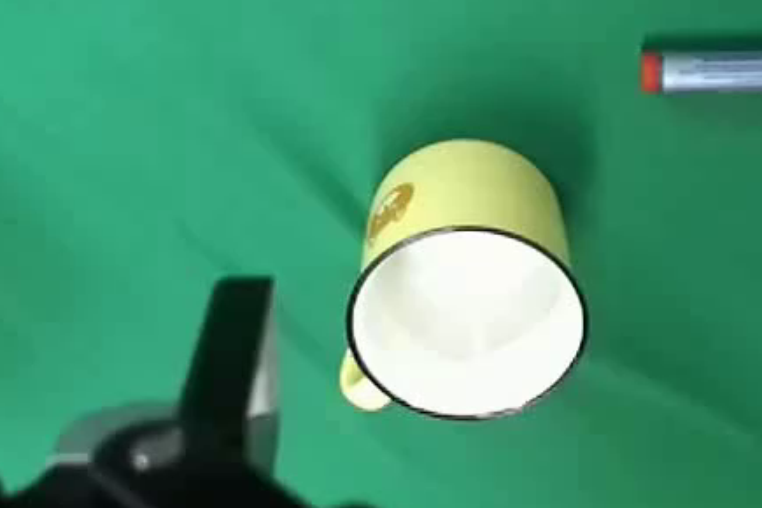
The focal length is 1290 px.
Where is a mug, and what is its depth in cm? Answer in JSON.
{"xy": [463, 319], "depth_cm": 57.8}
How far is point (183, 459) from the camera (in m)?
0.113
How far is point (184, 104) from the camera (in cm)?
56.4
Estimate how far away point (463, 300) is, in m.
0.590
